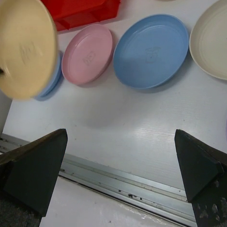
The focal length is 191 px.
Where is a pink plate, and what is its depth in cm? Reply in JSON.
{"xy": [87, 53], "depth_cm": 59.8}
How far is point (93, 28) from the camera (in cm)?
60.8
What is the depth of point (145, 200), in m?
0.403
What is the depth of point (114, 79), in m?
0.517
